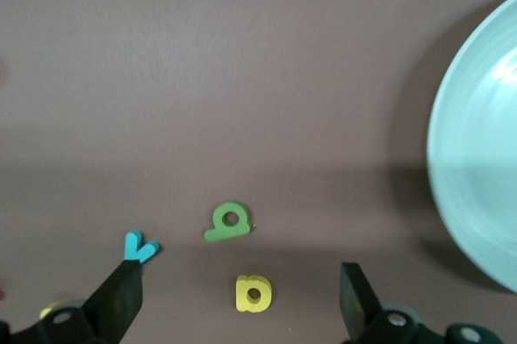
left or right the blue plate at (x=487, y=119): Right
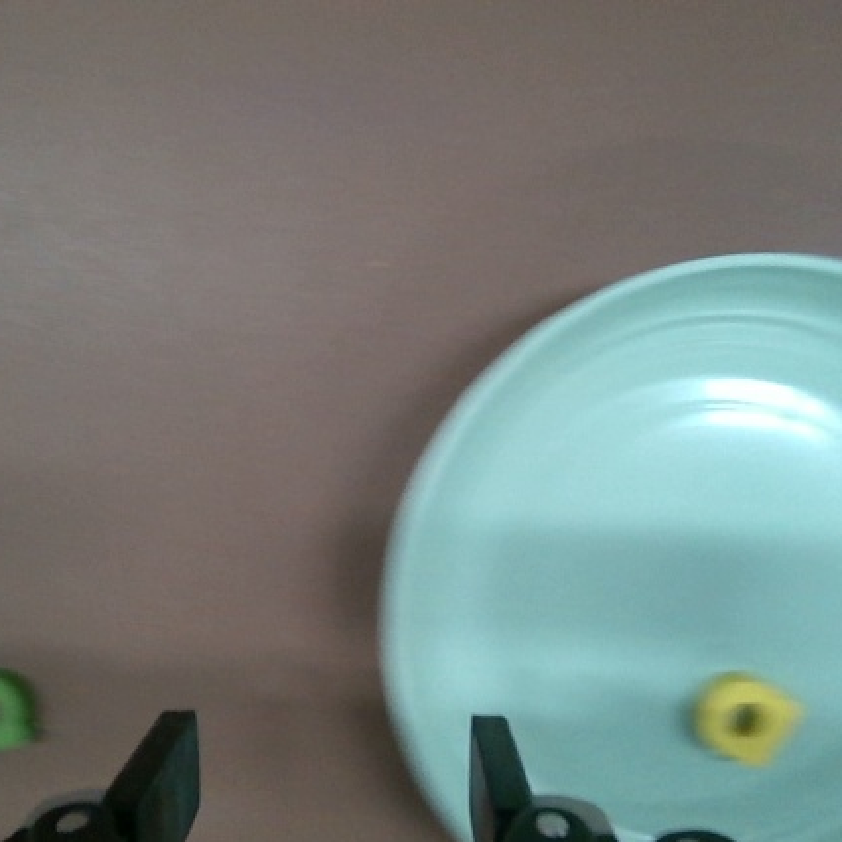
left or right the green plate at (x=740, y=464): Right
